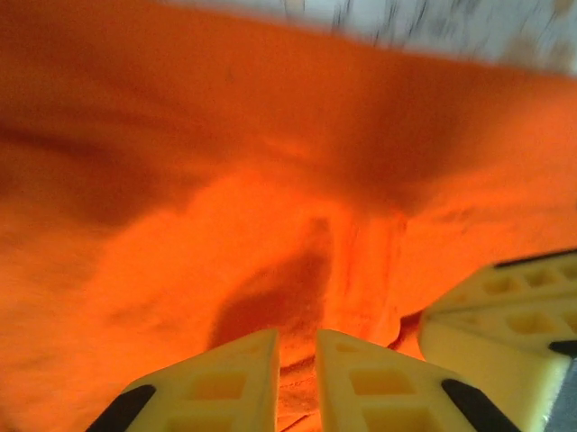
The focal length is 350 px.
| offset from gripper axis to the orange t-shirt @ (270, 180) (millimetres; use signs: + is right and up) | [-10, 23] |
| forward reach from the fingertips to the orange t-shirt @ (270, 180) (millimetres) | 66 |
